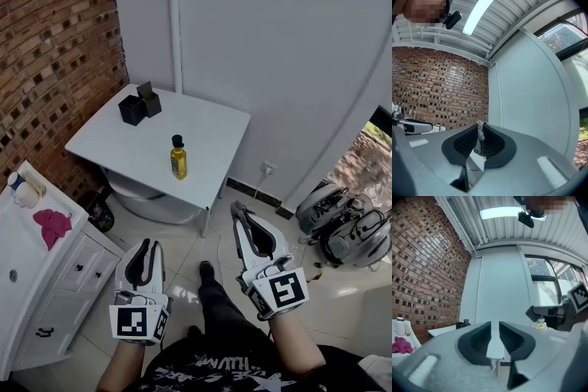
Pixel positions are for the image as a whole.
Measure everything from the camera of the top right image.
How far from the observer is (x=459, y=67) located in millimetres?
1045

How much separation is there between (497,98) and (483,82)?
0.537 meters

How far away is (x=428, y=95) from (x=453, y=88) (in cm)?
42.9

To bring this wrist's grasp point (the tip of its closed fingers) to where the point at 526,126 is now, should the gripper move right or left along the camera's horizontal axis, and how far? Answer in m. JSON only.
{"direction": "right", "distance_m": 0.448}

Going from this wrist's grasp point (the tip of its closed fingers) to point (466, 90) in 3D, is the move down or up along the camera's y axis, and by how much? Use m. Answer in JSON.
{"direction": "up", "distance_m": 0.194}

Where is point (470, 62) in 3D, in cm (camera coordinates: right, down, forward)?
(-47.3, -89.2, 124.7)

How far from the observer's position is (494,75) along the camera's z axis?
4.182 ft

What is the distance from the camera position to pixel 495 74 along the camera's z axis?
1242mm

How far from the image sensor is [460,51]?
39.09 inches

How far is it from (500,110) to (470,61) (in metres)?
1.336

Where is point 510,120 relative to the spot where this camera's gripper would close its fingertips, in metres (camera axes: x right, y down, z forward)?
(0.316, 0.265, 0.678)

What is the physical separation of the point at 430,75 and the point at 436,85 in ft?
0.749

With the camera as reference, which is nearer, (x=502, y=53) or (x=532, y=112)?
(x=532, y=112)

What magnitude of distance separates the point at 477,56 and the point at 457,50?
0.518m

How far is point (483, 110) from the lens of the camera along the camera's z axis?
117.7cm

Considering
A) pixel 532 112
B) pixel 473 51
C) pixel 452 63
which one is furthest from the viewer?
pixel 473 51

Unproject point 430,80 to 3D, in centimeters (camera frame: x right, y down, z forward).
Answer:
(-100.2, -30.0, 66.2)

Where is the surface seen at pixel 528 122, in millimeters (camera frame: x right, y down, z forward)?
(442, 274, 585)

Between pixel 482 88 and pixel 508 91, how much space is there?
60.8 centimetres

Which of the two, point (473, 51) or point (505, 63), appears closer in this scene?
point (505, 63)

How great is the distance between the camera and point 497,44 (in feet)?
3.589

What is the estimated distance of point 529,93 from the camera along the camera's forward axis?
0.626m

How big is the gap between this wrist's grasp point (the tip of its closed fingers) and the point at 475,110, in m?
1.013

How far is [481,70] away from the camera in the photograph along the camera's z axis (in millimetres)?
1381

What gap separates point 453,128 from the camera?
2.489ft

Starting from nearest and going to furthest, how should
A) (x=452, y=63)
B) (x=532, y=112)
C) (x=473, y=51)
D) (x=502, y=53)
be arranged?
(x=532, y=112), (x=452, y=63), (x=502, y=53), (x=473, y=51)

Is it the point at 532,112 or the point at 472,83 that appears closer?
the point at 532,112
